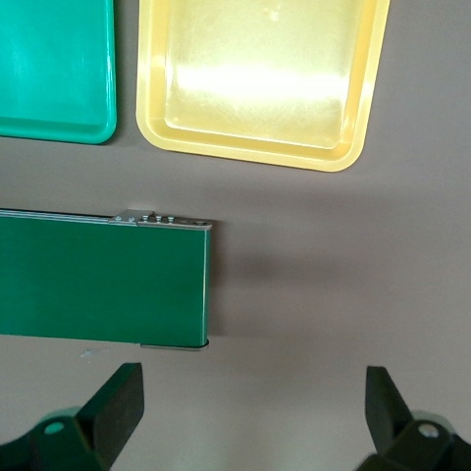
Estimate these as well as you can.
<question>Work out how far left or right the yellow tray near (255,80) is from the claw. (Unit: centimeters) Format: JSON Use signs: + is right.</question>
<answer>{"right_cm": -1.9}</answer>
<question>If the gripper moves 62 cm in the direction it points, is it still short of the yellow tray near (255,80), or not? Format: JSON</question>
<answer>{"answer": false}</answer>
